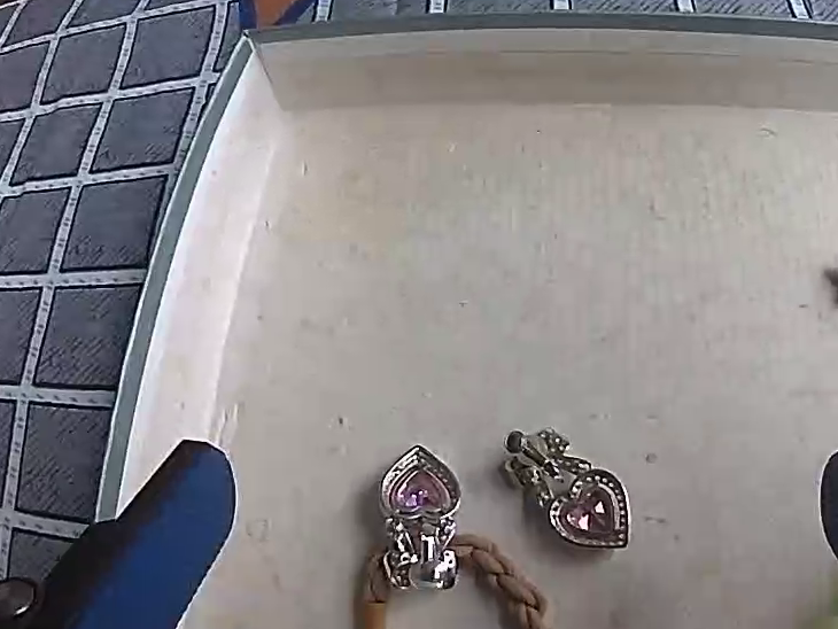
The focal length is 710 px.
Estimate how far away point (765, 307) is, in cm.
17.5
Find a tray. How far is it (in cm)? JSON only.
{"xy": [426, 233], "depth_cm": 19.2}
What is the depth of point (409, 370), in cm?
17.2
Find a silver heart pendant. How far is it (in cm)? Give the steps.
Pixel: (591, 513)
Edges: (546, 509), (627, 509)
Apparent span = 627 - 546 = 81 px
True span ~ 1.8 cm
Depth = focal length * true span / apparent span = 710 * 1.8 / 81 = 15.8 cm
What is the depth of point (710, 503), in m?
0.151
